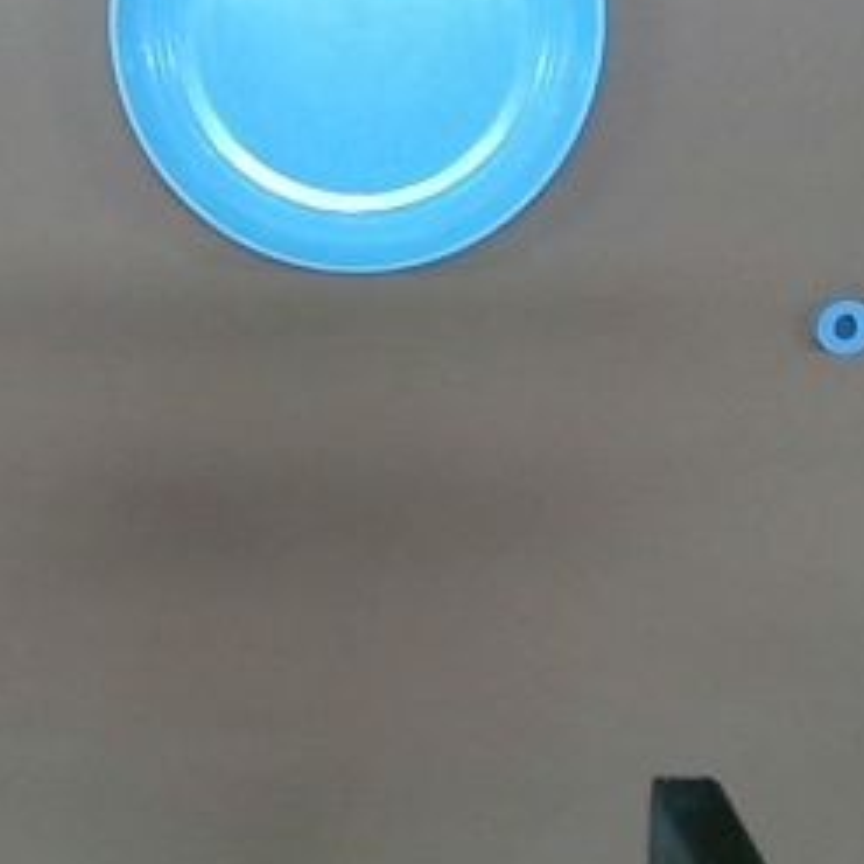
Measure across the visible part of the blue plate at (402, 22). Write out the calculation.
True size ≈ 19.9 cm
Edges: (110, 22), (603, 22)
Size in the image = 603 - 110 = 493 px
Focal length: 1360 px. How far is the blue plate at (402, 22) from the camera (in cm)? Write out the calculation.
Depth = focal length · true size / size in the image = 1360 · 19.9 / 493 = 54.9 cm
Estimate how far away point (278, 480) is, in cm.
60.7
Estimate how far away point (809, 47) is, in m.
0.568
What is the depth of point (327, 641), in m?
0.624
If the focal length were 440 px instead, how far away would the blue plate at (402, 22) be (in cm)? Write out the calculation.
Depth = focal length · true size / size in the image = 440 · 19.9 / 493 = 17.8 cm
